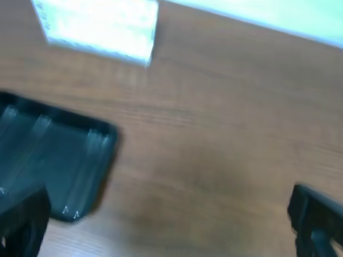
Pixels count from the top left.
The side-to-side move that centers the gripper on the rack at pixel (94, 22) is 4.7 inches left.
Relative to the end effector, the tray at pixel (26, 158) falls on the left.
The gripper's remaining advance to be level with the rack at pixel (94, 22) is 13.0 inches.
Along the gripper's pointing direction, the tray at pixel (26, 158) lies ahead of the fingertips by 7.5 inches.
